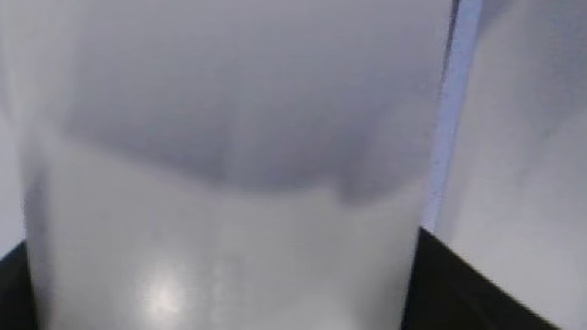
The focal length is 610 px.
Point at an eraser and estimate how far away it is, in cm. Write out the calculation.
Location: (228, 109)
Opposite edges: (21, 159), (429, 159)
Size in the image = 429 − 21 = 408 px
Real size ≈ 6.1 cm
Depth = focal length × real size ÷ size in the image = 610 × 6.1 ÷ 408 = 9.1 cm
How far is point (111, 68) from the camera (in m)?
0.084
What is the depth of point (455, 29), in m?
0.126
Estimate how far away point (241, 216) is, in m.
0.094
